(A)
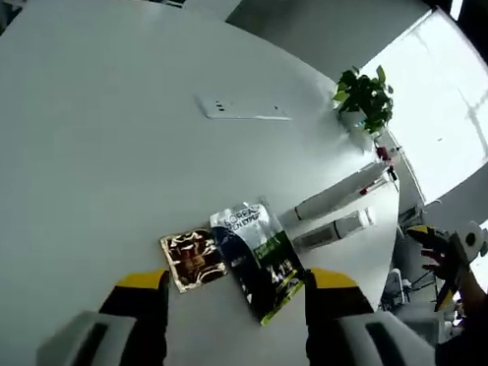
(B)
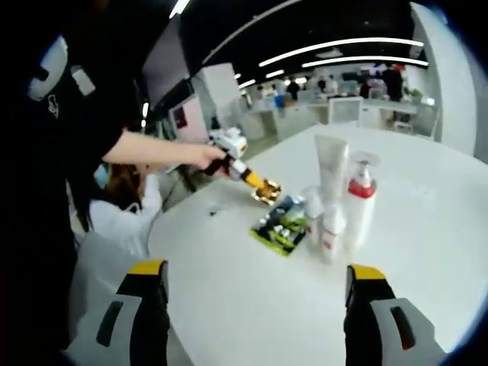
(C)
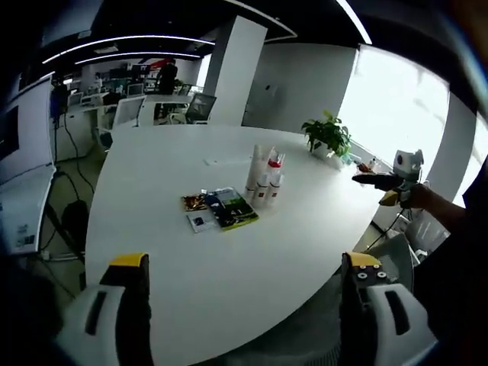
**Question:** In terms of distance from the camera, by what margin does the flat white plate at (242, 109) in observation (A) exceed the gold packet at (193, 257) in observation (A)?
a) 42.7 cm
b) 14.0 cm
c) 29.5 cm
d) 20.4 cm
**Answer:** d)

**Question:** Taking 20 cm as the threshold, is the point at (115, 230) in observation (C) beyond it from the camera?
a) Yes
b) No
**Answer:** a)

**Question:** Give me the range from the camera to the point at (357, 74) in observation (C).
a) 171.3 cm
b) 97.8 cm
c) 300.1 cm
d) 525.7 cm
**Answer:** a)

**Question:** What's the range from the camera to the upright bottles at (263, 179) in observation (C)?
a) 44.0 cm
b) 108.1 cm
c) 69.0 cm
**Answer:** a)

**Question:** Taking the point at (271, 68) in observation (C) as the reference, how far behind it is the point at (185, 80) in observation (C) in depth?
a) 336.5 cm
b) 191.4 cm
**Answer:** b)

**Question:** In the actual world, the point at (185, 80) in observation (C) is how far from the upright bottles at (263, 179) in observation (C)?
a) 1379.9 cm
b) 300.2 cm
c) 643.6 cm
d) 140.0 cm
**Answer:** c)

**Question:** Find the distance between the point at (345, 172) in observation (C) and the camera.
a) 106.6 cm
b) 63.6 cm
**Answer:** a)

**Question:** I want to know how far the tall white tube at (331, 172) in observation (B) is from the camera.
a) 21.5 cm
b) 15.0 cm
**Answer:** a)

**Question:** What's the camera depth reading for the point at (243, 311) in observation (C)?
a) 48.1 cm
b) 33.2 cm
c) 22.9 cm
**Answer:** c)

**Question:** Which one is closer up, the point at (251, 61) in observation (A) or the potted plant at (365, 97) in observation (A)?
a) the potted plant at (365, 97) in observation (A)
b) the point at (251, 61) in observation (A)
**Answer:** b)

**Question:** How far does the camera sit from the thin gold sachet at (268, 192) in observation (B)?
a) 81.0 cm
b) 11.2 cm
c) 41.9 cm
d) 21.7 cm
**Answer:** c)

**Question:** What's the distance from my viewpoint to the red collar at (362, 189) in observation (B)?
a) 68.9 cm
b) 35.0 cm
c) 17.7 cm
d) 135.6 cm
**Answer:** c)

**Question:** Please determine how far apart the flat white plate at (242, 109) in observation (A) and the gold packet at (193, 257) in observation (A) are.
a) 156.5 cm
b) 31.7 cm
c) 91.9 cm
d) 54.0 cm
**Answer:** b)

